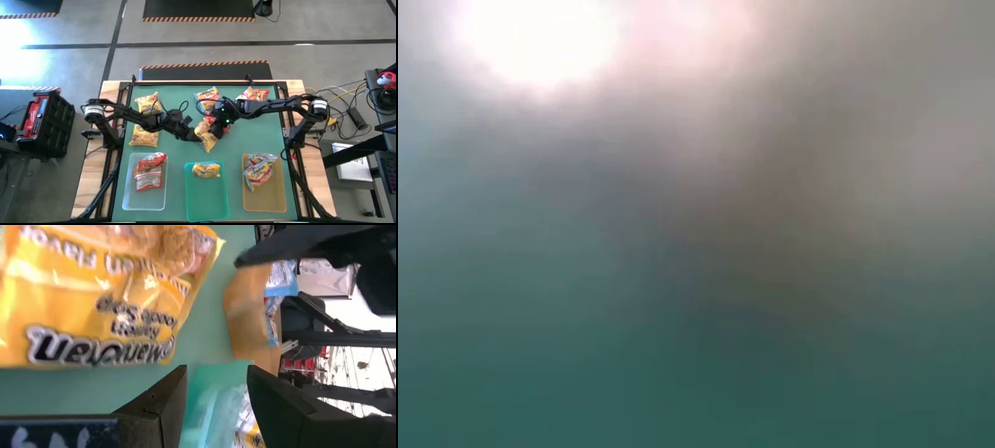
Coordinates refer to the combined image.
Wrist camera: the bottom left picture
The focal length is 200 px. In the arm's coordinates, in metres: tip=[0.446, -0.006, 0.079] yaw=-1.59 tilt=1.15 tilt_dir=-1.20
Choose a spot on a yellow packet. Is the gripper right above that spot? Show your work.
Yellow packet: pixel (105, 293)
Where the gripper would land: (110, 365)
Offset right in the image ≈ -0.041 m
Offset up in the image ≈ 0.039 m
Image right, in the arm's axes = (cos(yaw), sin(yaw)) = (cos(-1.59), sin(-1.59)) = (-0.019, -1.000)
Image up, in the arm's axes = (-sin(yaw), cos(yaw)) = (1.000, -0.019)
Move = offset right · image right + offset up · image up = -0.041 · (-0.019, -1.000) + 0.039 · (1.000, -0.019) = (0.040, 0.040) m
Target = tip + move = (0.446, -0.006) + (0.040, 0.040) = (0.486, 0.034) m
Distance to move = √(0.040² + 0.040²) = 0.057 m
Lined up (within 0.02 m)? 0.057 ≥ 0.02, so no
